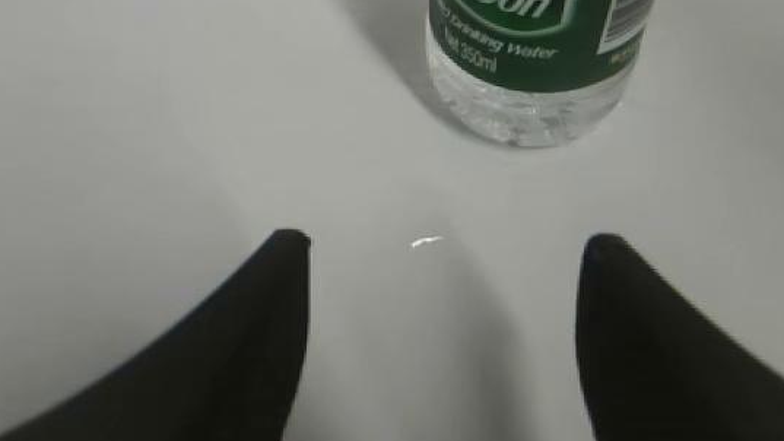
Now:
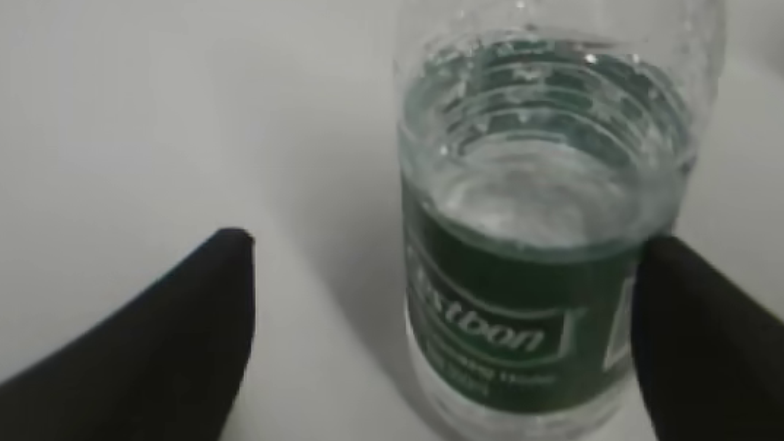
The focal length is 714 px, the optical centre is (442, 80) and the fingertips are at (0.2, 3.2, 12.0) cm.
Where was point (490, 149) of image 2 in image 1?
out of view
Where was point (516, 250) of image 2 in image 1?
out of view
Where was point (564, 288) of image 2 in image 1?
out of view
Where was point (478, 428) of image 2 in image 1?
[482, 114]
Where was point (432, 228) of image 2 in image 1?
out of view
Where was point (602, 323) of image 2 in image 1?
out of view
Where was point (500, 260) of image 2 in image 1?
out of view
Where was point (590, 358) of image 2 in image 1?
[589, 33]
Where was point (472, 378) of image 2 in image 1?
[482, 54]
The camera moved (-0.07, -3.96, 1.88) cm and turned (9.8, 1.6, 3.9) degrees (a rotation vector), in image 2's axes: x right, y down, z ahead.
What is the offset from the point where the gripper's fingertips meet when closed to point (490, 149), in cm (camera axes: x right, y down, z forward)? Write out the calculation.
Match in image 1: out of view, so can't triangulate
Depth ≈ 14.7 cm
Right of the camera = (x - centre x) · depth / focal length = (490 - 442) · 14.7 / 714 = 1.0 cm
Down from the camera = (y - centre y) · depth / focal length = (149 - 80) · 14.7 / 714 = 1.4 cm
From the fingertips = (right, down, depth) - fingertips = (1.0, 1.4, 14.7) - (0.2, 3.2, 12.0) = (0.8, -1.8, 2.7) cm
Between the fingers? no
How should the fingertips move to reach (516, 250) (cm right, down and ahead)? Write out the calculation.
Match in image 1: out of view, so can't triangulate
Depth ≈ 12.2 cm
Right of the camera = (x - centre x) · depth / focal length = (516 - 442) · 12.2 / 714 = 1.3 cm
Down from the camera = (y - centre y) · depth / focal length = (250 - 80) · 12.2 / 714 = 2.9 cm
From the fingertips = (right, down, depth) - fingertips = (1.3, 2.9, 12.2) - (0.2, 3.2, 12.0) = (1.1, -0.3, 0.2) cm
Between the fingers? yes
